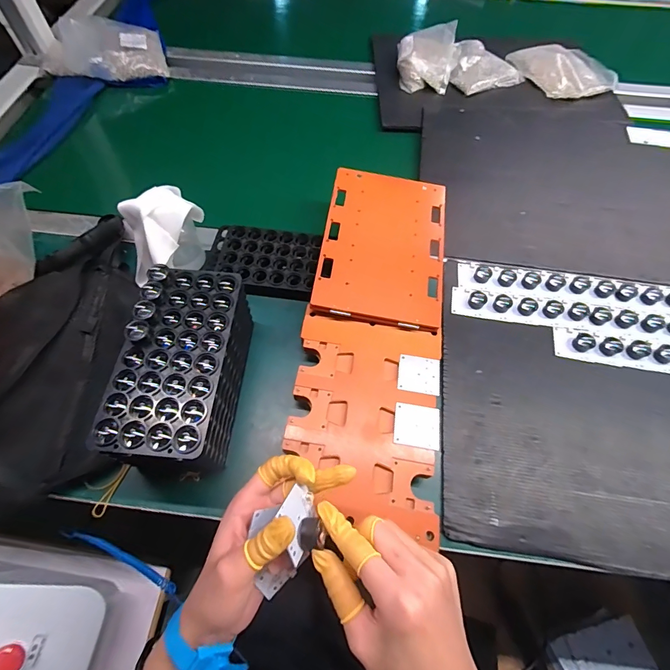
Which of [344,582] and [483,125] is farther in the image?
[483,125]

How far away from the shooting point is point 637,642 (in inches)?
29.21

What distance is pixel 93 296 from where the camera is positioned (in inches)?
18.64

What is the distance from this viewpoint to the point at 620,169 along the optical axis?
66.1 centimetres

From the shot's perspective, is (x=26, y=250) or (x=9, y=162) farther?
(x=9, y=162)

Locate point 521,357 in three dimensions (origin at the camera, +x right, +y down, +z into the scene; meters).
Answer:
(0.235, 0.027, 0.487)

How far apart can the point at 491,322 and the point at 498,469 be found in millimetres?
186

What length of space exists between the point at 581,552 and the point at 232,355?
0.410 m

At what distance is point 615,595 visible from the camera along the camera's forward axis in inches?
30.65

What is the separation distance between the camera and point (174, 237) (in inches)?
17.54

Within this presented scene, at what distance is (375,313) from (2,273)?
1.549 feet

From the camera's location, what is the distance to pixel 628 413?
468 mm

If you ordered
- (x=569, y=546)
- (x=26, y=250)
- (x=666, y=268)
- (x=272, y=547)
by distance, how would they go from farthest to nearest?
(x=666, y=268)
(x=26, y=250)
(x=569, y=546)
(x=272, y=547)

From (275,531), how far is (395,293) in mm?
303

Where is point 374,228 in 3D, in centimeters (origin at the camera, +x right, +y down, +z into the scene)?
(5.2, -14.4, 50.5)

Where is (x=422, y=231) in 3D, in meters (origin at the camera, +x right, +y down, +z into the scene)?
(0.117, -0.141, 0.509)

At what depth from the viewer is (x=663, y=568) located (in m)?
0.389

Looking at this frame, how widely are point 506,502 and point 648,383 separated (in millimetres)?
247

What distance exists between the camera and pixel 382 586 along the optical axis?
24.5cm

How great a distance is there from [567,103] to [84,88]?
0.958 metres

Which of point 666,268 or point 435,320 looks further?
point 666,268

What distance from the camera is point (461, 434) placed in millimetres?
440

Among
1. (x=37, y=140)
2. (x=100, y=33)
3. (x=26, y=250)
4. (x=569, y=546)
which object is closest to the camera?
(x=569, y=546)
